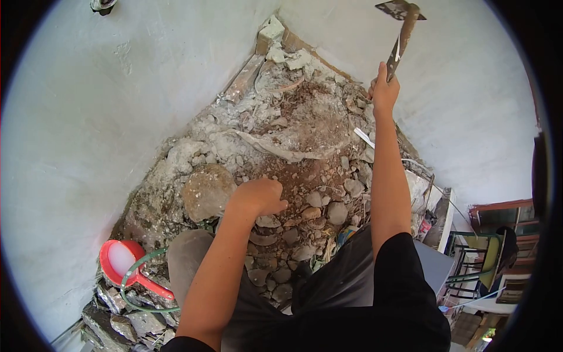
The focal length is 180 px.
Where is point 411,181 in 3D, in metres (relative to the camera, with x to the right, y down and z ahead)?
(0.675, 0.017, 0.673)

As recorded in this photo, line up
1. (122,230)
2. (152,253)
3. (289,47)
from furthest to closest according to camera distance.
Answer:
(289,47)
(122,230)
(152,253)

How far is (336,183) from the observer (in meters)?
0.663

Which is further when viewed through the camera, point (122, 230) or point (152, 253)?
point (122, 230)

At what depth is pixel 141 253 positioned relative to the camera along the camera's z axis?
424mm

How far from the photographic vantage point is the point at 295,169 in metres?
0.649

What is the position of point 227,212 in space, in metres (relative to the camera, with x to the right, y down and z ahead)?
(-0.066, 0.052, 0.263)

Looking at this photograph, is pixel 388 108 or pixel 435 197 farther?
pixel 435 197

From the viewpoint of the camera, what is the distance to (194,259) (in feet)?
0.866

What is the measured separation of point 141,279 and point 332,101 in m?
0.897

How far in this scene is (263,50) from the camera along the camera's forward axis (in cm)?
61.2

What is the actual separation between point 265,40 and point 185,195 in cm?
63.4

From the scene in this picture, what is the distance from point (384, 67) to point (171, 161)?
67.9 cm

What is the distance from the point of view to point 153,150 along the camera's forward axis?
1.582 ft

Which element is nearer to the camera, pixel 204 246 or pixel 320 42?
pixel 204 246

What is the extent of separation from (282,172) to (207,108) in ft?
1.282

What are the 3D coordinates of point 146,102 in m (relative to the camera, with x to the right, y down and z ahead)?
(-0.292, -0.177, 0.320)

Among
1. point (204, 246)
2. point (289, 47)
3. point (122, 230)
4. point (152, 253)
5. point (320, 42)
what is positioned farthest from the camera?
point (289, 47)

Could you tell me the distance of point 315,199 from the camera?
2.184ft

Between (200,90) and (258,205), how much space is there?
1.552ft

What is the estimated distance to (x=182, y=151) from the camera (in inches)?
22.25

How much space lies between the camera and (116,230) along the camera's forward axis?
446mm

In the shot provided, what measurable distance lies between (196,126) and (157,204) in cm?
32.3
